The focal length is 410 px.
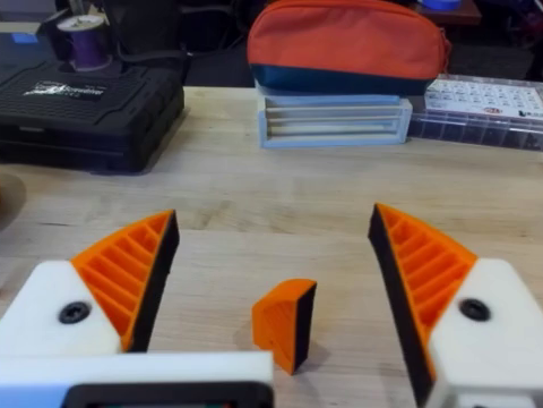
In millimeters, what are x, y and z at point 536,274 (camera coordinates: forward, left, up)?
(366, -233, -62)

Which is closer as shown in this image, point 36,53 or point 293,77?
point 293,77

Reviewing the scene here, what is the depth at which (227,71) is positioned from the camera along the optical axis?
1.503 meters

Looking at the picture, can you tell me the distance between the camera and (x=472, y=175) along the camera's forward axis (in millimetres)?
475

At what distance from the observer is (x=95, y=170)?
0.477 m

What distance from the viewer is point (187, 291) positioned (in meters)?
0.351

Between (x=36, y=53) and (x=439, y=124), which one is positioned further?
(x=36, y=53)

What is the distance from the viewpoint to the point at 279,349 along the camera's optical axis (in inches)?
11.28

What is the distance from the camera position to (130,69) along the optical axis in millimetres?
554

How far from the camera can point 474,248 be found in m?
0.390

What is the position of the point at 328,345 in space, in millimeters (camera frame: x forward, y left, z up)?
(314, -43, -106)

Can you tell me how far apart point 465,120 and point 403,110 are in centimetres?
8.0

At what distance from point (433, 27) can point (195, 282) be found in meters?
0.388

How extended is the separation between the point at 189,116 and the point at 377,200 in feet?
0.951

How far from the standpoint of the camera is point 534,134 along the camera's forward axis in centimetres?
49.9

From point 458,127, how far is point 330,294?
11.79 inches

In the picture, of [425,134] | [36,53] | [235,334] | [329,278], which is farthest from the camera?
[36,53]

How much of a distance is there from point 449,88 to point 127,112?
41.7cm

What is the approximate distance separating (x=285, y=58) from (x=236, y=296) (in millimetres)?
291

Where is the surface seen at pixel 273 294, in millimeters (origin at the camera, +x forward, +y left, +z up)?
(267, -1, -58)

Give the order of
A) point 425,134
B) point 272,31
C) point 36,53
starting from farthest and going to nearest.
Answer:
point 36,53 > point 425,134 > point 272,31

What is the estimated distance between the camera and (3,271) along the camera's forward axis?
0.366 metres

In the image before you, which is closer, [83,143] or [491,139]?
[83,143]
